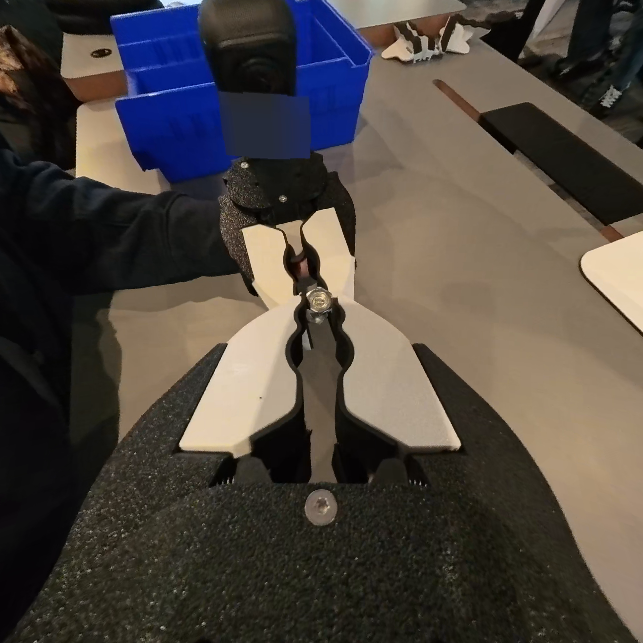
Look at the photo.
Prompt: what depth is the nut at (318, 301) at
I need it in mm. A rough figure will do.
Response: 141 millimetres

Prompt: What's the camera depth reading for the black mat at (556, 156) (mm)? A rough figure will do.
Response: 380 millimetres

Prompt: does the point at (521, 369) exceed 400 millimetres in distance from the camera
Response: no

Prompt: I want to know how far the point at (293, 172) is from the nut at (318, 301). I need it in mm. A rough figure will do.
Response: 112 millimetres

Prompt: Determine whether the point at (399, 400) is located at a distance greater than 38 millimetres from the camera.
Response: yes

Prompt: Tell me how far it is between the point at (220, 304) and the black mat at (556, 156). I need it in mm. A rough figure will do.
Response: 496 millimetres

